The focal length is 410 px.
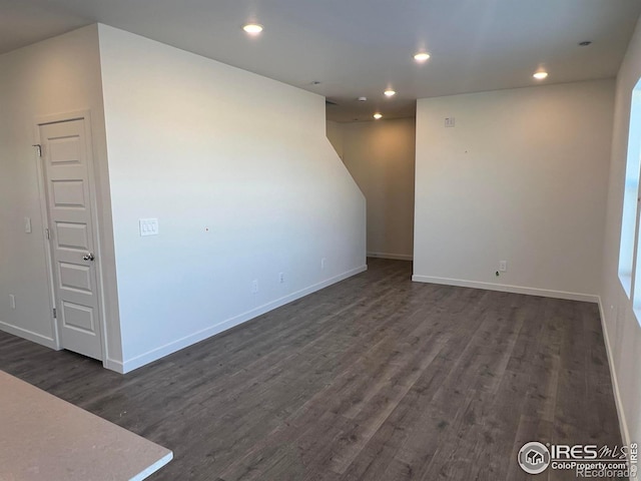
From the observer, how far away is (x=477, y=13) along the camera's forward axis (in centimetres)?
287

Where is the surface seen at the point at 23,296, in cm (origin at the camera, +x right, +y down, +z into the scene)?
(-295, 55, 405)

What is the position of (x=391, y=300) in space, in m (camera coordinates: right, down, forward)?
(0.93, 0.78, 5.35)

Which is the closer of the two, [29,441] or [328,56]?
[29,441]

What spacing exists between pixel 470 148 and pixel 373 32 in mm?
3008

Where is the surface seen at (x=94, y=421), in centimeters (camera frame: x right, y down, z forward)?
(-63, 50, 113)

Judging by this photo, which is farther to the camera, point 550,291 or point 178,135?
point 550,291

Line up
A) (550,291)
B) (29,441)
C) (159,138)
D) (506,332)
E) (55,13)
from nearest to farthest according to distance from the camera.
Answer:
1. (29,441)
2. (55,13)
3. (159,138)
4. (506,332)
5. (550,291)

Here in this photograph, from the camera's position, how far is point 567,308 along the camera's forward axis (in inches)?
194

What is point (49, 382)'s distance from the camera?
3170 millimetres

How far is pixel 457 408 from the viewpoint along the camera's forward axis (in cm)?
279

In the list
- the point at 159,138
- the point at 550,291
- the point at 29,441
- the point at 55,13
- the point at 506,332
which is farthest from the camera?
the point at 550,291

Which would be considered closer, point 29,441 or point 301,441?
point 29,441

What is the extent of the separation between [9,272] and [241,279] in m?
2.33

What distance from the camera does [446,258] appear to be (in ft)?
20.0

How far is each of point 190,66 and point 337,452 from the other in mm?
3411

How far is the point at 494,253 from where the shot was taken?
5719mm

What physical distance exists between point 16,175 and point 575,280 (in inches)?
252

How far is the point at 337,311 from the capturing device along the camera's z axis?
16.1 feet

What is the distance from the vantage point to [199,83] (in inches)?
152

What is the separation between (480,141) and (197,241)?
403 centimetres

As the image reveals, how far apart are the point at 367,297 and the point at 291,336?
5.48 feet

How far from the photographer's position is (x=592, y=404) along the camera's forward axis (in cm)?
281
